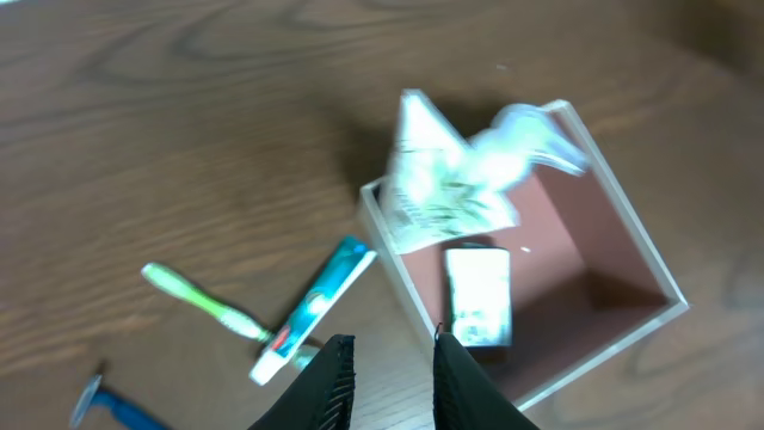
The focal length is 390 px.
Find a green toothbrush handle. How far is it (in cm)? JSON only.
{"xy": [160, 275], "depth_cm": 34.9}
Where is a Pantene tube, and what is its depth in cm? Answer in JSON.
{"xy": [351, 258], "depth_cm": 36.2}
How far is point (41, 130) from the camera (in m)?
0.365
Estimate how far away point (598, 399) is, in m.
0.367
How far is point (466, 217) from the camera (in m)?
0.200
